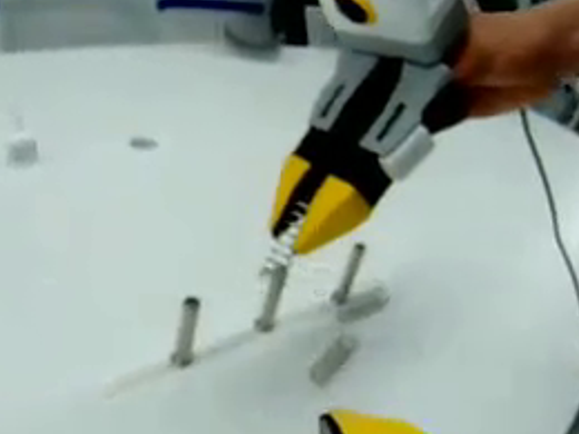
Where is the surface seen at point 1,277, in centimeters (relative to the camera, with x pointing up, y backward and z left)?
(-5.3, -33.4, 23.3)

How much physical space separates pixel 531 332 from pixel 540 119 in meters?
1.37

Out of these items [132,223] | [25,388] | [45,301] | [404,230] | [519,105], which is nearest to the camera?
[25,388]

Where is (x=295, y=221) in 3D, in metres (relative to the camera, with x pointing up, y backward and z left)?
(-0.003, -0.279, -0.003)

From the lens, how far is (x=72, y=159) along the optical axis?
0.53 meters

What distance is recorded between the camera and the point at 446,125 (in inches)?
10.17

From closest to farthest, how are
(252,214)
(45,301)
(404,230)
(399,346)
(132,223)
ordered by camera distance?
(45,301) → (399,346) → (132,223) → (252,214) → (404,230)

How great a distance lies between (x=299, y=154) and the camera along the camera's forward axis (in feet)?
0.93

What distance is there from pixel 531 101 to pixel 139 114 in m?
0.58

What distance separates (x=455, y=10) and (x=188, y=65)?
0.88 m

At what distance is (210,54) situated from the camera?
3.858 feet

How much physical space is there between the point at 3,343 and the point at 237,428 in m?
0.17

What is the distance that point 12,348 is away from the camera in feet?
0.92

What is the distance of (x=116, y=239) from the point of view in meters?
0.42

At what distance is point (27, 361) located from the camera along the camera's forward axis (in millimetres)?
276

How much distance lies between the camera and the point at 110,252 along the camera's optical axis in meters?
0.40

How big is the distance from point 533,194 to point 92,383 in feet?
2.69

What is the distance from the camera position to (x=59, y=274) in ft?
1.18

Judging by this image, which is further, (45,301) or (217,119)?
(217,119)

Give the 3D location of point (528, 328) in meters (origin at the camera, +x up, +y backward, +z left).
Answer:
(-0.117, -0.460, -0.268)

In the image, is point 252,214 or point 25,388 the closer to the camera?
point 25,388

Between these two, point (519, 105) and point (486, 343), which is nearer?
point (519, 105)

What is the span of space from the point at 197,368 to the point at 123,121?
463mm
